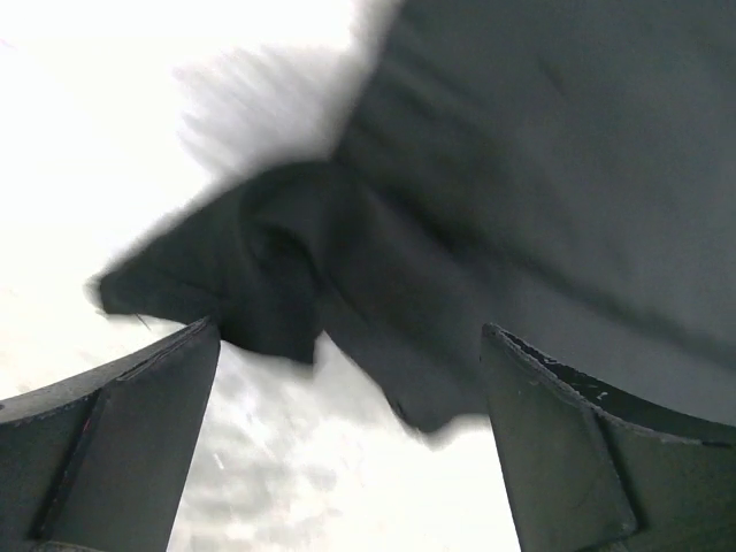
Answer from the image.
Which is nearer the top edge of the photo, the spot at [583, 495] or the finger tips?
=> the finger tips
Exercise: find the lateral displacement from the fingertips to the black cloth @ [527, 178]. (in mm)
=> right: 86 mm
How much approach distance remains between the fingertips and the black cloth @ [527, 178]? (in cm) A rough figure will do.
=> 10 cm
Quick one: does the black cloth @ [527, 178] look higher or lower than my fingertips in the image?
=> higher
